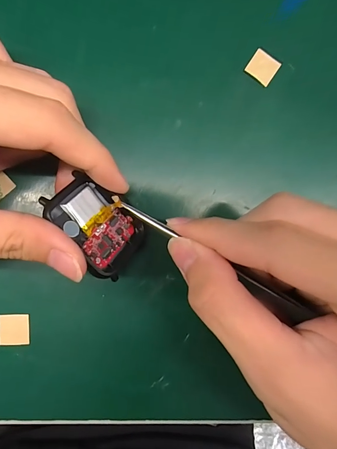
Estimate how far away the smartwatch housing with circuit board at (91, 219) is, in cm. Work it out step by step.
Opposite edges: (39, 198), (118, 278)
Actual span ≈ 5.2 cm
Span in the image = √((118 − 39)² + (278 − 198)²) = 112 px
Focal length ≈ 300 px
Distance = focal length × actual span ÷ span in the image = 300 × 5.2 ÷ 112 = 13.9 cm
